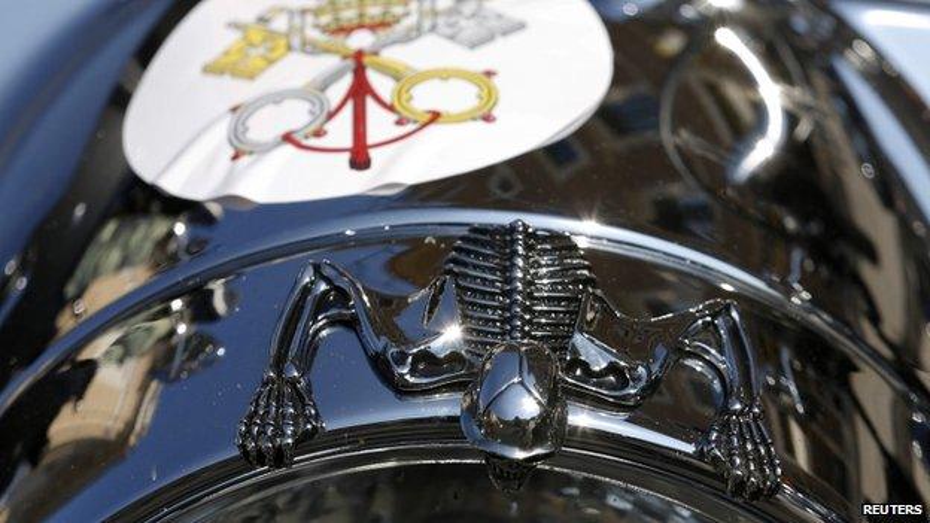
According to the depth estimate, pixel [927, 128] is 0.560 m from the camera.
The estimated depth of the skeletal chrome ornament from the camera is 0.421 m.
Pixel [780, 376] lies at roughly 0.461 m from the camera.
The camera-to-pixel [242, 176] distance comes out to 0.506 m.
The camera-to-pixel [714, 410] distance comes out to 0.449 m.
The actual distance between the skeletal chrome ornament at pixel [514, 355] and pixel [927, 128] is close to 0.178 m.
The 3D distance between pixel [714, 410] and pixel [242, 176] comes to 0.122 m.
